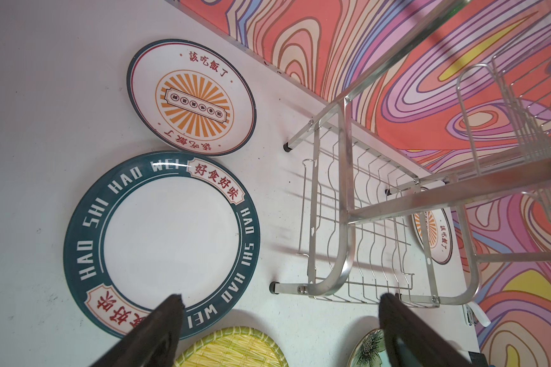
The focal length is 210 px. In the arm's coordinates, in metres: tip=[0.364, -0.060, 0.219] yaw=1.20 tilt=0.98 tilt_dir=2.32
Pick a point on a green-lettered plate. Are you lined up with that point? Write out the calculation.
Green-lettered plate: pixel (169, 230)
Spot straight below the gripper: (186, 289)
Gap right in the picture ≈ -0.029 m
Gap up in the picture ≈ 0.063 m
Picture right, in the arm's axes = (cos(yaw), sin(yaw)) = (cos(1.20), sin(1.20)) = (0.362, 0.932)
Picture up, in the arm's axes = (-sin(yaw), cos(yaw)) = (-0.932, 0.362)
Move = gap right × picture right + gap up × picture up = -0.029 × (0.362, 0.932) + 0.063 × (-0.932, 0.362) = (-0.069, -0.004) m
Target = tip + move = (0.364, -0.060) + (-0.069, -0.004) = (0.295, -0.064) m
Length of the move = √((-0.069)² + (-0.004)²) = 0.069 m
Lined up (within 0.02 m)? 0.069 ≥ 0.02, so no
